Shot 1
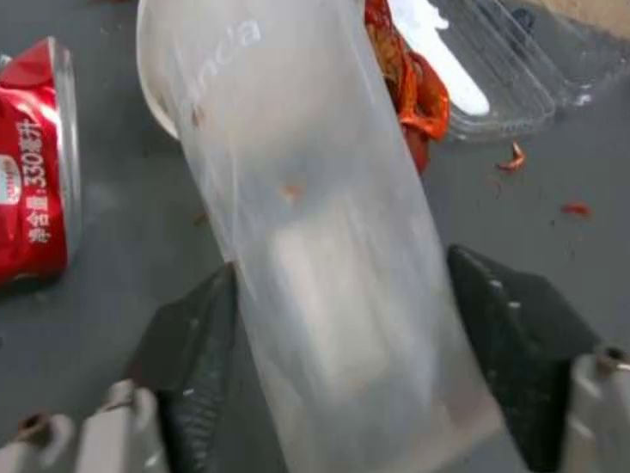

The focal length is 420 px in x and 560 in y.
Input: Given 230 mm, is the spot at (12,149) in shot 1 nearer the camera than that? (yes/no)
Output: Yes
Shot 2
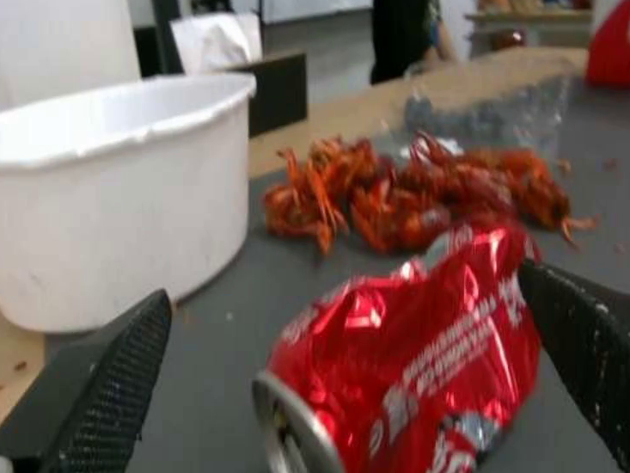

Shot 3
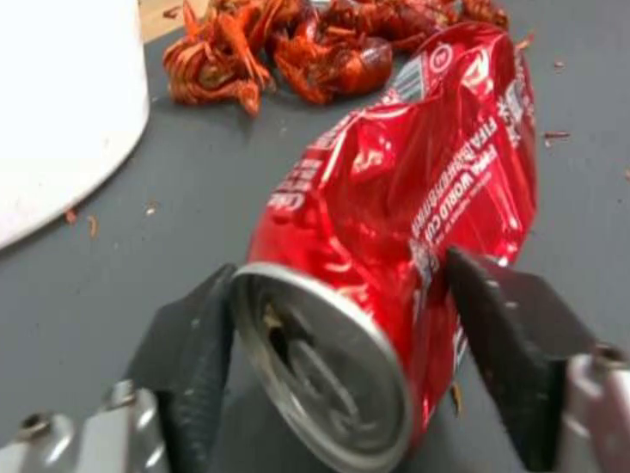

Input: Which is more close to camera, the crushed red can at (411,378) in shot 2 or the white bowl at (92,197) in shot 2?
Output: The crushed red can
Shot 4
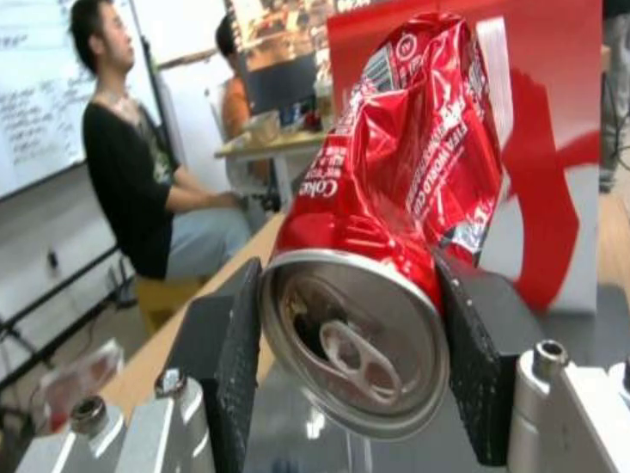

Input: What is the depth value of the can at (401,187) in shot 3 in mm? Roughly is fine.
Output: 119 mm
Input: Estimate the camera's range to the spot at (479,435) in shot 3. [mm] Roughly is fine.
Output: 115 mm
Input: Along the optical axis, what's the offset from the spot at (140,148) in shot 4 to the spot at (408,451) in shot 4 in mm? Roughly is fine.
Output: -1345 mm
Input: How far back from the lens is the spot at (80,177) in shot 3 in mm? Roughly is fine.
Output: 198 mm
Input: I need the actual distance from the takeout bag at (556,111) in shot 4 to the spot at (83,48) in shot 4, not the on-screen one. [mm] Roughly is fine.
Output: 1833 mm
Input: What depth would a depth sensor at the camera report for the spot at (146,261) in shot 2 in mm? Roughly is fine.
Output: 242 mm
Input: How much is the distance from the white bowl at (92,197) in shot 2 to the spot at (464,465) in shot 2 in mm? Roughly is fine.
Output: 197 mm
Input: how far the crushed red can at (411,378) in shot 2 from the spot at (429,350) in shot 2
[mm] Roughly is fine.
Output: 12 mm
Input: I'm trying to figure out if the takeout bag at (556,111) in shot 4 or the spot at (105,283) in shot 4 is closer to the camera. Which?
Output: The takeout bag at (556,111) in shot 4
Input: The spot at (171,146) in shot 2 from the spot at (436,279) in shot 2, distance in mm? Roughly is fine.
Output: 148 mm
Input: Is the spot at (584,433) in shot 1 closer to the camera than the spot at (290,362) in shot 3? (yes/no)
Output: Yes
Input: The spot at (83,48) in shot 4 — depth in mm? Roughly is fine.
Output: 1717 mm
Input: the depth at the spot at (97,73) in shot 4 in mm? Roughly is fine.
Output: 1757 mm
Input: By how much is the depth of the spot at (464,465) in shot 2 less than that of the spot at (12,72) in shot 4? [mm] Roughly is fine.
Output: 1888 mm
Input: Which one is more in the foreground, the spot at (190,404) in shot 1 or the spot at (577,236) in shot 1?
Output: The spot at (190,404) in shot 1
